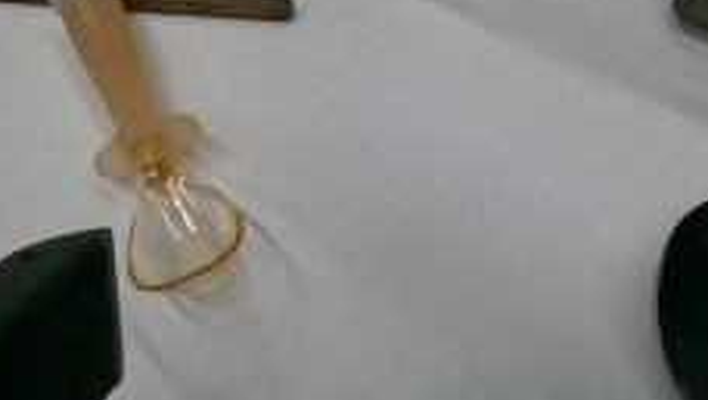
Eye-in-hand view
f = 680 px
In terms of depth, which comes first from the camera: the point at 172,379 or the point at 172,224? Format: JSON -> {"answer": "point at 172,379"}
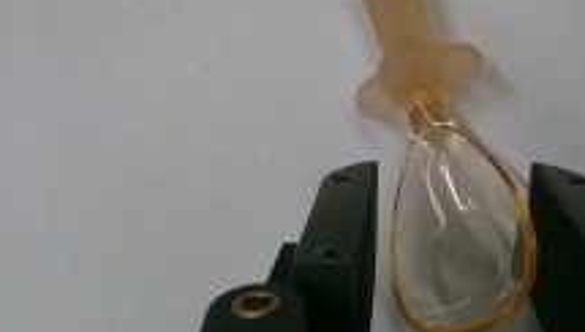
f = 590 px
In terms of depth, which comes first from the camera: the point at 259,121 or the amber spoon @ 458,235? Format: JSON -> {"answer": "amber spoon @ 458,235"}
